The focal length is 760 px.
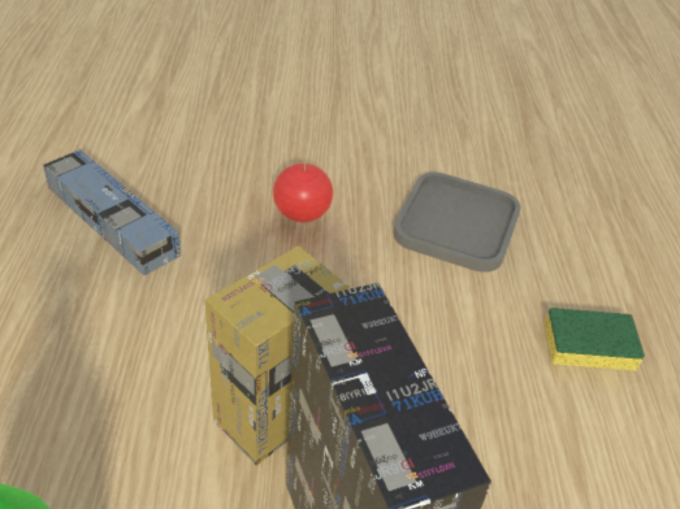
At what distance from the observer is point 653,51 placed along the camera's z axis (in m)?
1.282

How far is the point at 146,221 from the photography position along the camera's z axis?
82.1 cm

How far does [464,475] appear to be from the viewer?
40.6 cm

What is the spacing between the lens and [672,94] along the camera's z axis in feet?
3.873

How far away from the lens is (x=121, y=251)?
0.825m

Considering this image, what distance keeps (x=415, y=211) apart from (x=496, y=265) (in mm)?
126

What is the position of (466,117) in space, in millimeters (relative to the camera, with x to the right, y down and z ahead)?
(181, -197, 1085)

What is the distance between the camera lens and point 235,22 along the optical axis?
123.7 centimetres

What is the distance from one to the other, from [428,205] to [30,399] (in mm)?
491

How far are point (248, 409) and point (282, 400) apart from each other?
0.097ft

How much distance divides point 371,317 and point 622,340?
1.267 feet

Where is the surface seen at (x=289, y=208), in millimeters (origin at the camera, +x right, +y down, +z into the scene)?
(-57, -52, 857)

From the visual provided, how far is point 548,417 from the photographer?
71.6 cm

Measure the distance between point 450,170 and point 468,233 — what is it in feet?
0.411

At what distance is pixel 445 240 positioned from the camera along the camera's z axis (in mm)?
884

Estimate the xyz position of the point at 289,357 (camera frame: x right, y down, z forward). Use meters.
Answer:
(-0.039, 0.080, 0.592)

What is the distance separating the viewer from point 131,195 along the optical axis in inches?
33.46
